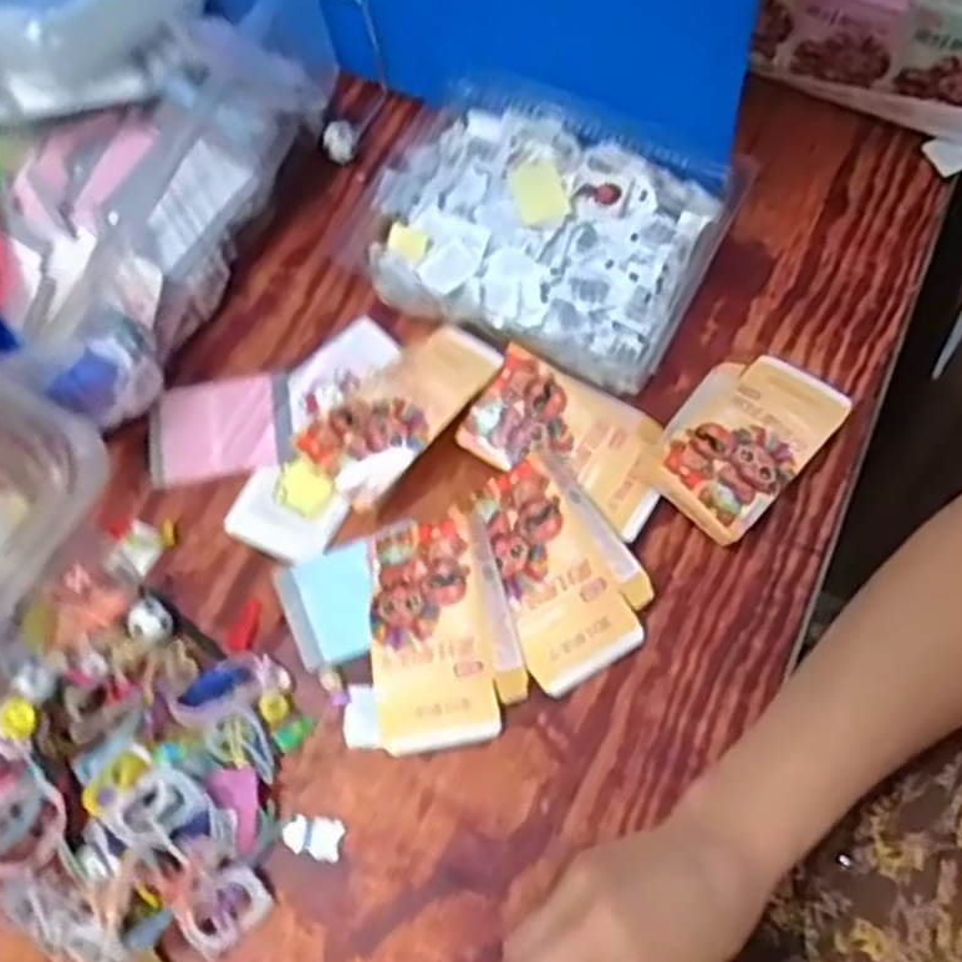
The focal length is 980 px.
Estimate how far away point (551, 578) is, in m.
0.540
